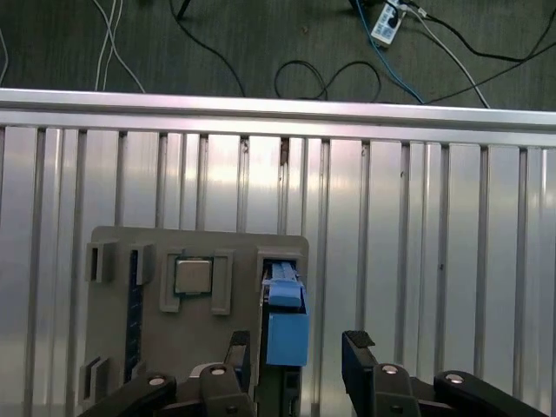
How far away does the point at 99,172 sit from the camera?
1.109 feet

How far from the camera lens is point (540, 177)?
0.344m

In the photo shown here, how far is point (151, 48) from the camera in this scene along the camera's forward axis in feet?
3.900

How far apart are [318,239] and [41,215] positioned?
27.4 cm

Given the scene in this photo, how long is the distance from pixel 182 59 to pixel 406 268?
1.126 meters

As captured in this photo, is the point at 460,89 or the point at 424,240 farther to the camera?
the point at 460,89

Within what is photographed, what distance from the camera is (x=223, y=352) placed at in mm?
325

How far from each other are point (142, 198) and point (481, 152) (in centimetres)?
34.4

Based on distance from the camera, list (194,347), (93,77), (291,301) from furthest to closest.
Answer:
(93,77) > (194,347) > (291,301)

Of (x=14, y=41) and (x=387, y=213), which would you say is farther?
(x=14, y=41)

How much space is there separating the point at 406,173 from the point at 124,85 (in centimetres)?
113.8

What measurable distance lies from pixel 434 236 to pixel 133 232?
0.294m

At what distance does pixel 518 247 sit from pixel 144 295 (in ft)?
1.215

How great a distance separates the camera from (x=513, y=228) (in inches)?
13.41

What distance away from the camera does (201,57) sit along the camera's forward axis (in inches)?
46.75

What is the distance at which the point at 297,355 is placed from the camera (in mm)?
177

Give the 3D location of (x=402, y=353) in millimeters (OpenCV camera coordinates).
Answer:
(125, 138, 337)

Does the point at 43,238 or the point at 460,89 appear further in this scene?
the point at 460,89

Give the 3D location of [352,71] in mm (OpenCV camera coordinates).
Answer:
(265, -488, 1192)

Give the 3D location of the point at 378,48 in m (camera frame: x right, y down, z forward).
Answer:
(0.357, -0.573, 1.194)

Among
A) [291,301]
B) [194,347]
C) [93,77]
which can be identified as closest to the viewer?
[291,301]

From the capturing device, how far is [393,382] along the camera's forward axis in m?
0.103

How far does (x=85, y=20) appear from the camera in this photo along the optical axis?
3.908 ft
